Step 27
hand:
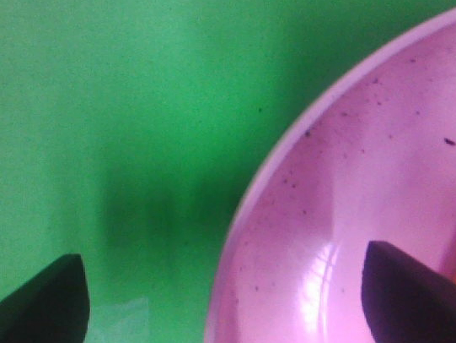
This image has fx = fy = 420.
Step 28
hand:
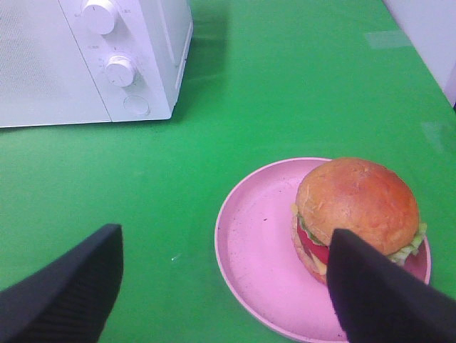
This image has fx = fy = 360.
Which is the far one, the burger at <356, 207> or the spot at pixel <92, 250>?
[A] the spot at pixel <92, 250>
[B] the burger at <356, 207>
B
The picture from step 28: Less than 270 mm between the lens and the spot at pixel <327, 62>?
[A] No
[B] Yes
A
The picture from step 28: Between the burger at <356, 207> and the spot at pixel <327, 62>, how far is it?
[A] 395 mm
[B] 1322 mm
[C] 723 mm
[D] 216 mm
A
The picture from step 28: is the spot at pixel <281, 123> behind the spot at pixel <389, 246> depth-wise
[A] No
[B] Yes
B
